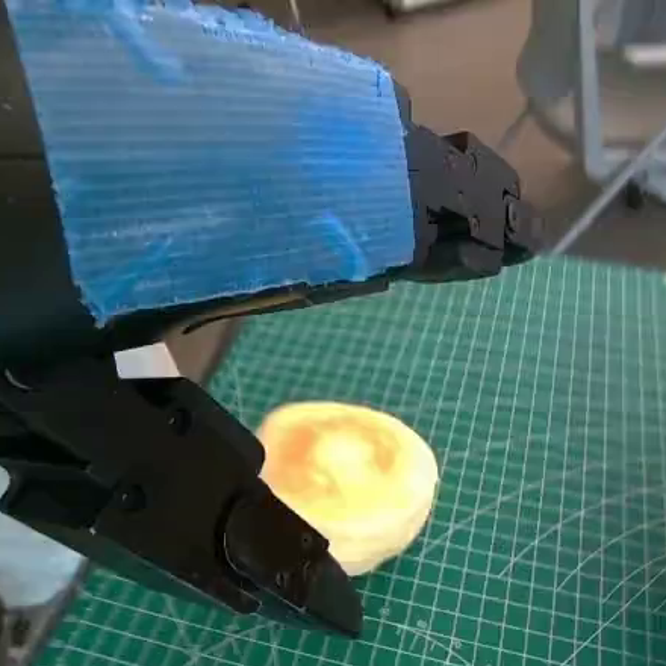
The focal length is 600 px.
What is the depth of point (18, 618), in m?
0.234
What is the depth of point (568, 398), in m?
0.311
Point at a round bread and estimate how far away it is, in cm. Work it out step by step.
Location: (347, 477)
Edges: (290, 403), (414, 538)
Span in the image = √((414 − 290)² + (538 − 403)²) = 183 px
True span ≈ 7.4 cm
Distance = focal length × true span / span in the image = 600 × 7.4 / 183 = 24.3 cm
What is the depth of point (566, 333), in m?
0.343
